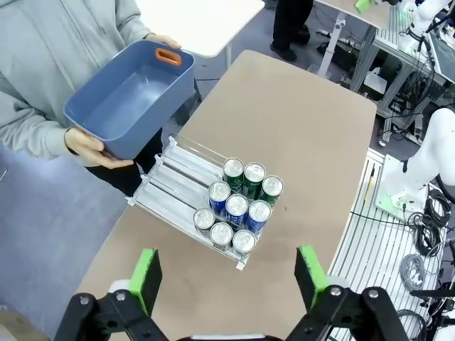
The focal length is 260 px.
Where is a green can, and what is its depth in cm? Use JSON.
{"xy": [232, 166], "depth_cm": 61.4}
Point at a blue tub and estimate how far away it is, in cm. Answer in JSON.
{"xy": [133, 95], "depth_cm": 60.5}
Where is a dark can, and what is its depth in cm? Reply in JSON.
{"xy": [254, 170], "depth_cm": 60.8}
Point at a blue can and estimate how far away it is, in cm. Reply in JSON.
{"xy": [218, 190], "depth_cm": 59.0}
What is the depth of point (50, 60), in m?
0.424
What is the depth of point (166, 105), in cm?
52.7
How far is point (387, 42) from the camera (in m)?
1.310
